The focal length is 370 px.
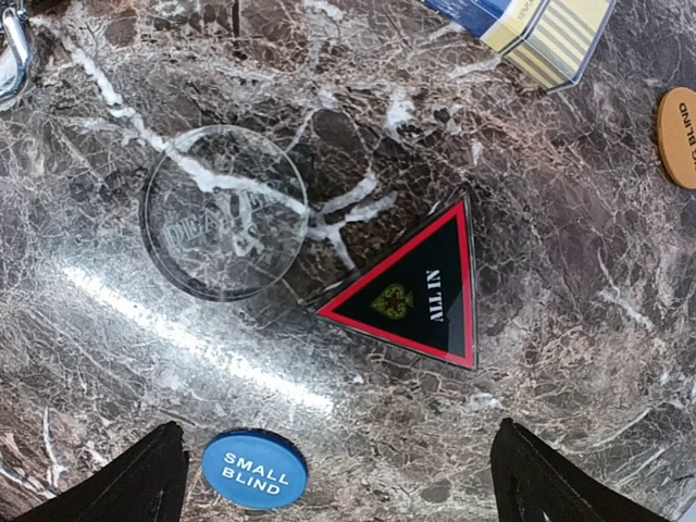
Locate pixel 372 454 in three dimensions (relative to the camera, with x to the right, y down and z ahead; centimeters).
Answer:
(1.5, 8.4, 14.8)

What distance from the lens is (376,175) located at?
12.4cm

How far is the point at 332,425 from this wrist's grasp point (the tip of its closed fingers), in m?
0.053

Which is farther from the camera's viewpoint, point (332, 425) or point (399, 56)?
point (332, 425)

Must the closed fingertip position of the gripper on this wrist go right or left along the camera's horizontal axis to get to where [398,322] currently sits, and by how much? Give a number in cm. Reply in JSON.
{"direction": "right", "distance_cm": 2.0}

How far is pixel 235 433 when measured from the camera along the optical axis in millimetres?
144

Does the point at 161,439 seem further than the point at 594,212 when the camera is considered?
No

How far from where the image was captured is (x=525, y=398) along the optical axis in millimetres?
143

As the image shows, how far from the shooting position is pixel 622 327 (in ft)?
0.449

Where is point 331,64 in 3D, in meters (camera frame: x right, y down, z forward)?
(-0.002, -0.068, 0.117)

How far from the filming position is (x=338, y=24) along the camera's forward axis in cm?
11.3

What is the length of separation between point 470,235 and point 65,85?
0.560ft

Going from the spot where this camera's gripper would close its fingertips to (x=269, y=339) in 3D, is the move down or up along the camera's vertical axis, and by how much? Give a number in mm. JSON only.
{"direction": "up", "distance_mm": 23}

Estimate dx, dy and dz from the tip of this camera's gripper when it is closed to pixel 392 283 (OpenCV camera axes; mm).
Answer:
(17, -45, 28)

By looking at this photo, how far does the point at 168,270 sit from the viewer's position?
0.420ft

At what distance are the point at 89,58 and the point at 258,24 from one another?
73mm

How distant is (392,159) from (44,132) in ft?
0.479

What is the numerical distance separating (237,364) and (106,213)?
8.0 cm

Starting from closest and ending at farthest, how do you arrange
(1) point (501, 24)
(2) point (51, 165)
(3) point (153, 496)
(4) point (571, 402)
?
(3) point (153, 496) < (1) point (501, 24) < (2) point (51, 165) < (4) point (571, 402)

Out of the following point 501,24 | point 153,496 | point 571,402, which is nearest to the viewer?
point 153,496

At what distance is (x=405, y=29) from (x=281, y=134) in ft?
0.192

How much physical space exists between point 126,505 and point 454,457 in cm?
13.8

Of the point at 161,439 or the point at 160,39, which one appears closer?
the point at 161,439

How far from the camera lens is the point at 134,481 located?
65 millimetres

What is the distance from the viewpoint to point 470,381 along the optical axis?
0.141 m

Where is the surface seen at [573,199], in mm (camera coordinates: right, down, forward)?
(93, -24, 126)

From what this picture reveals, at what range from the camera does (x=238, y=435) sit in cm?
14.3
